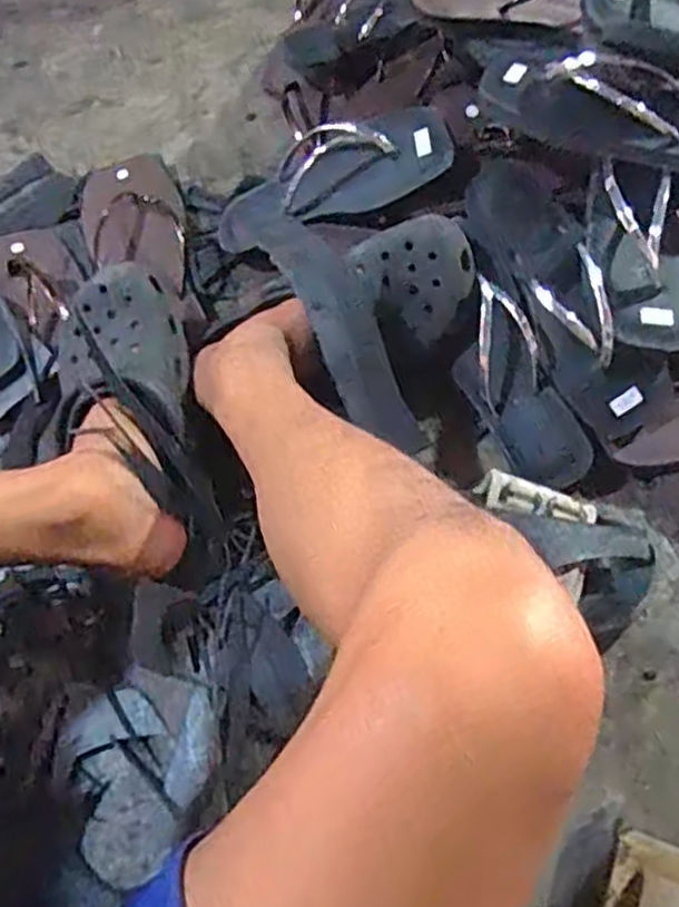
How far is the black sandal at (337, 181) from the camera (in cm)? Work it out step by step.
Opposite edges: (218, 226), (455, 147)
Physical span ~ 22.5 cm
Span in pixels = sqrt((455 - 218)**2 + (226 - 147)**2) = 250 px
Focal length ~ 800 px
Depth = focal length * physical span / span in pixels = 800 * 22.5 / 250 = 72.0 cm
